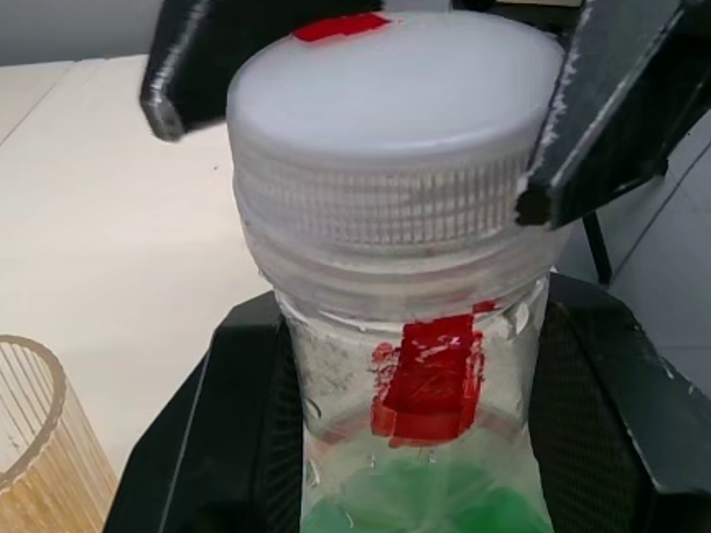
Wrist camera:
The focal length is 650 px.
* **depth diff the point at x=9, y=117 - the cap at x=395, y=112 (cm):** 49
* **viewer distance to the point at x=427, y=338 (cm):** 7
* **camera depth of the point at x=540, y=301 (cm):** 7
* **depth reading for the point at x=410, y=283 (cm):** 6
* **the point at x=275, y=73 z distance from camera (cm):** 7
